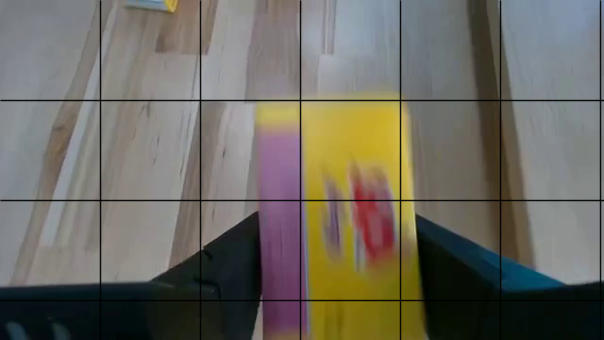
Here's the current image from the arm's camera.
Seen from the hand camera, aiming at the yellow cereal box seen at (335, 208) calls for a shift up.
